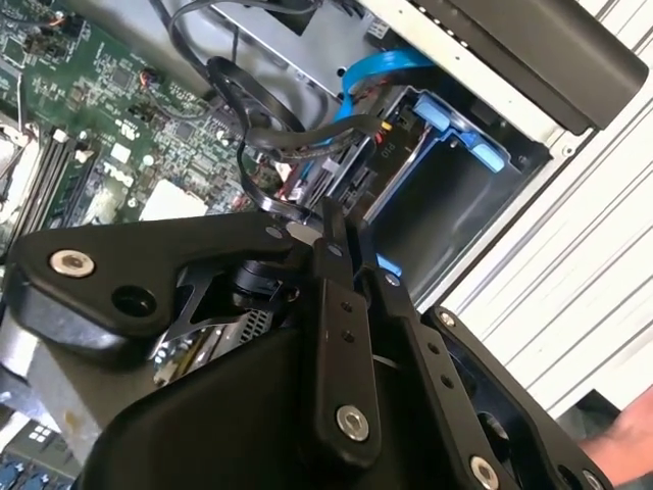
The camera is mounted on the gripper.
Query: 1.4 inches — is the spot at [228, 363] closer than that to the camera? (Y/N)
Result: N.
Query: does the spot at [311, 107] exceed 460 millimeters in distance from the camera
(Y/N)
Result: N.
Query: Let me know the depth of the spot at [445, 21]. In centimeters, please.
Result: 15.1 centimeters.
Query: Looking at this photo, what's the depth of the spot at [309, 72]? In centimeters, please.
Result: 22.5 centimeters.
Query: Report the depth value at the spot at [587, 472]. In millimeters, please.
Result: 82 millimeters.
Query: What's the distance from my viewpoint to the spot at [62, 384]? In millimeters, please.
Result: 64 millimeters.
